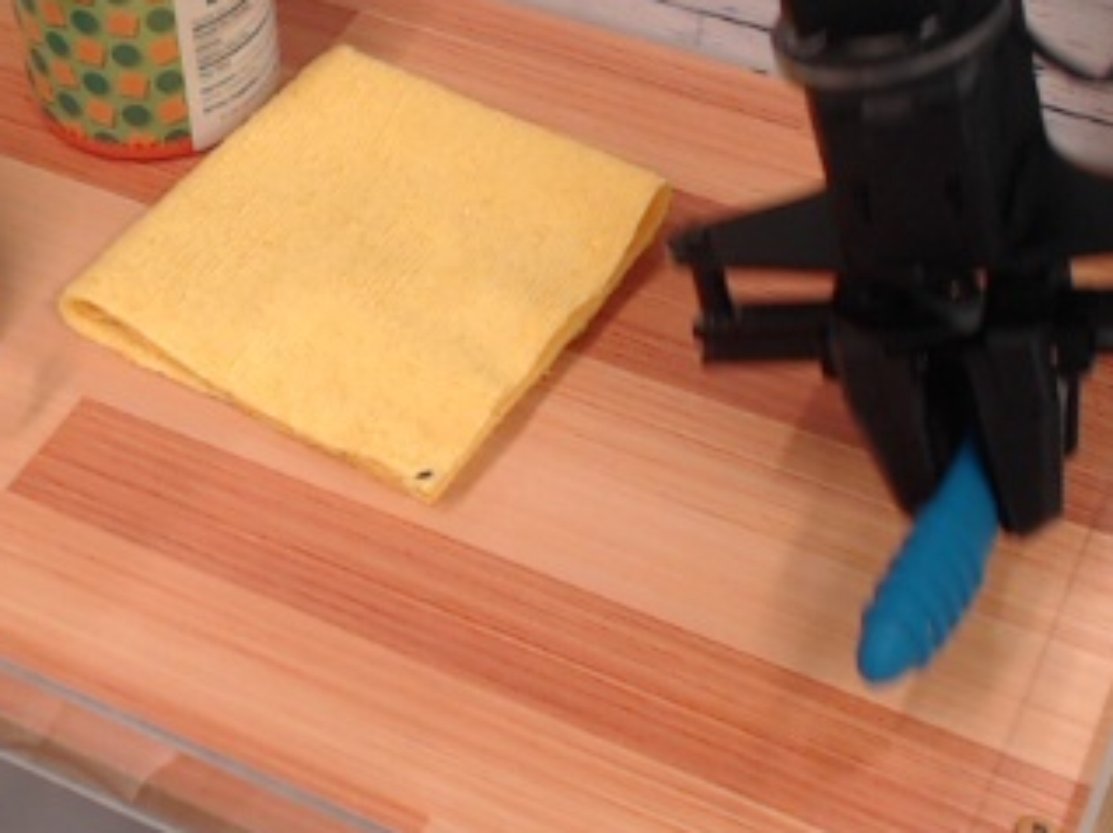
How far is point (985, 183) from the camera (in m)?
0.370
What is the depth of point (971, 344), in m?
0.400
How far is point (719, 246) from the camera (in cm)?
40.9
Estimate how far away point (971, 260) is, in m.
0.379
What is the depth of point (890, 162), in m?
0.373
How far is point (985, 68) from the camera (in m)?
0.369
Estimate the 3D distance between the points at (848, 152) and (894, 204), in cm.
1.3
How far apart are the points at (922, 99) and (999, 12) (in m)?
0.019
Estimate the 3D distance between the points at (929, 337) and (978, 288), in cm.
1.3
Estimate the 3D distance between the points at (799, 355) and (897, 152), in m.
0.059
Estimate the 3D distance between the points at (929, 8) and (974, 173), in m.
0.033
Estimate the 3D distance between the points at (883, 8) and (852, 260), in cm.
5.4
